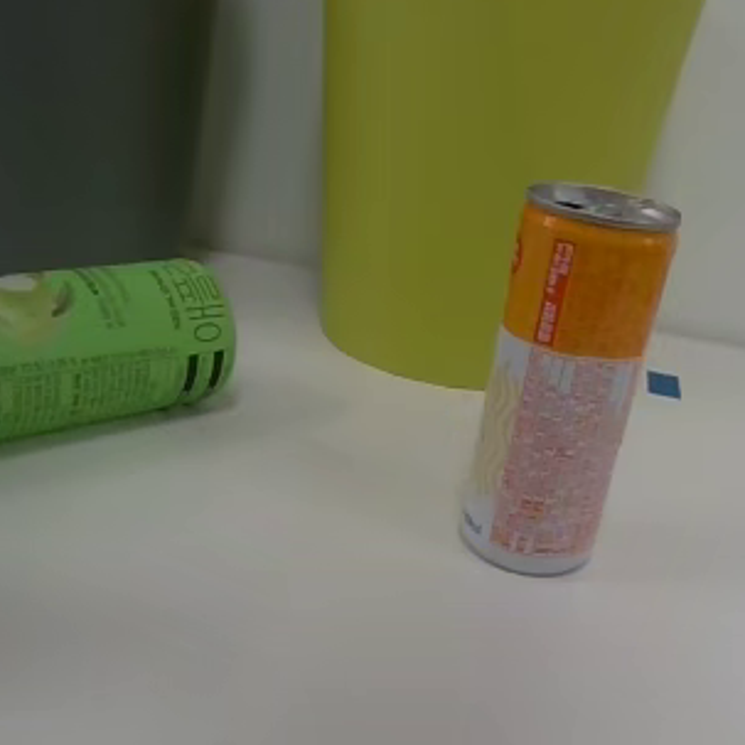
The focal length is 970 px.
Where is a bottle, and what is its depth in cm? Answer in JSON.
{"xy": [23, 360], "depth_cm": 36.5}
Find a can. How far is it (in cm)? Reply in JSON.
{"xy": [564, 384], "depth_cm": 32.2}
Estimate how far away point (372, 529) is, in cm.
37.7
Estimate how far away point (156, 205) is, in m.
0.551
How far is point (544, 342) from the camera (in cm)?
31.8
